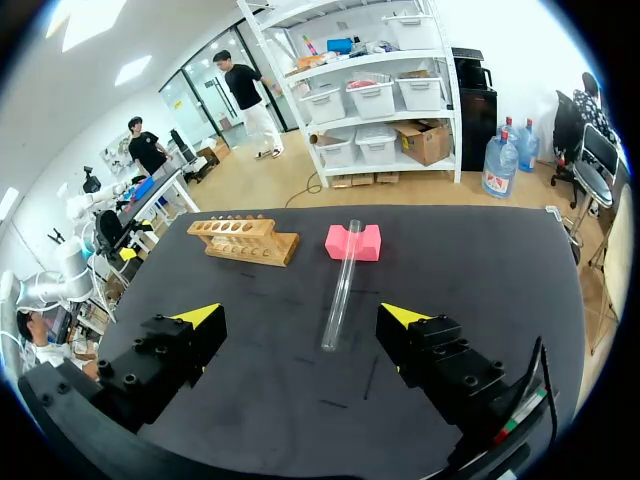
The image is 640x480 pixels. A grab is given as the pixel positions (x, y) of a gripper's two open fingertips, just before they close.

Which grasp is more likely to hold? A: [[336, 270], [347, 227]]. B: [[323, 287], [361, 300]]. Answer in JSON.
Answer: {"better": "A", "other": "off_balance"}

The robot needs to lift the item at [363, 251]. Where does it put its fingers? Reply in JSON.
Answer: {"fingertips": [[333, 283], [359, 286]]}

